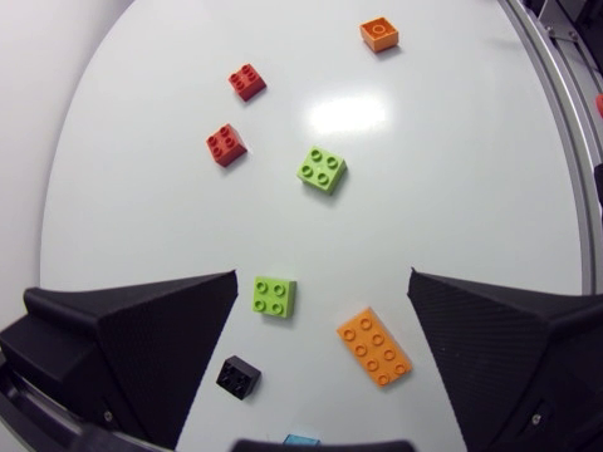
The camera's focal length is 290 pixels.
[request] What's the z-distance of the black brick located at (238, 374) from the camera (meters)? Roughly is fine. Digits only.
[reply] 0.23
[request] If I'm looking through this camera, how far away is the long orange brick located at (373, 345) (meters)? Roughly is fine. Digits only.
[reply] 0.20
[request] How far is the black brick located at (238, 374) located from the square orange brick located at (380, 33) (meters)? Roughly is fine. Digits only.
[reply] 0.37
[request] what is distance of the square orange brick located at (380, 33) to the camera
Answer in meters. Roughly is fine. Digits only.
[reply] 0.24
[request] How far into the scene is point (288, 242), counting from the camera (meters)? Roughly is fine. Digits only.
[reply] 0.26
[request] In terms of depth, which comes first from the camera: point (261, 344) or point (474, 219)?
[reply] point (474, 219)
[request] How much distance separates the camera from the green brick located at (274, 295) (meters)? Roughly is fine. Digits only.
[reply] 0.23
[request] Next: point (206, 290) or point (263, 428), which is closer to the camera?
[reply] point (206, 290)
